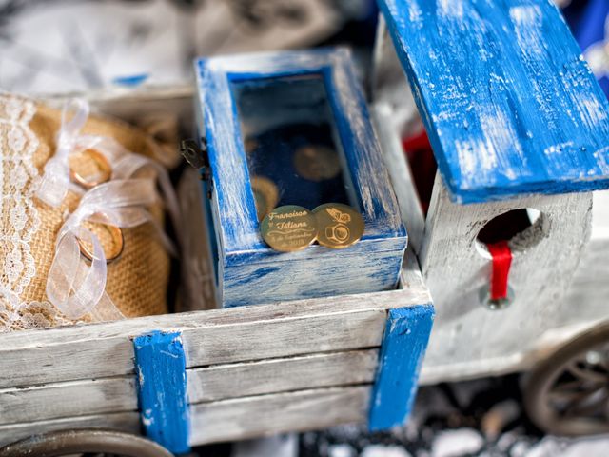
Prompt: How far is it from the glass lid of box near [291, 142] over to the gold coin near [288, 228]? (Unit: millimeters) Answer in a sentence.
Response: The straight-line distance between the glass lid of box near [291, 142] and the gold coin near [288, 228] is 67 millimeters.

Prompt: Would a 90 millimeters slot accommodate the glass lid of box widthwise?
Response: Yes.

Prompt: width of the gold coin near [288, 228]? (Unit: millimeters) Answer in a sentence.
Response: A gripper closing on the gold coin near [288, 228] needs an opening of about 24 millimeters.

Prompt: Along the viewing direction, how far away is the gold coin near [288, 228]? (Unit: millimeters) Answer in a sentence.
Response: From the lens, the gold coin near [288, 228] is about 476 millimeters away.

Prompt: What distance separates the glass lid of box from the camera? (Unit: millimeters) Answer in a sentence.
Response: The range from the camera to the glass lid of box is 529 millimeters.

